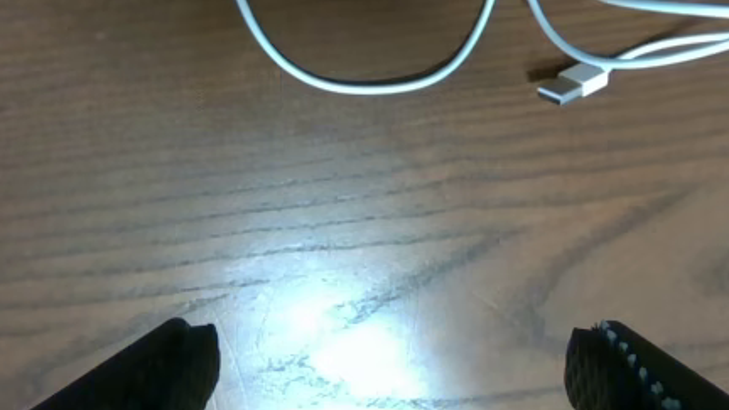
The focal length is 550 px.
Find the left/right offset of the small plug @ (581, 81) relative to the tips of the gripper. Answer in millimeters.
right: 73
if the hand moves 80 millimetres straight ahead, does it still fall short of the small plug @ (581, 81)
(Y/N)
Y
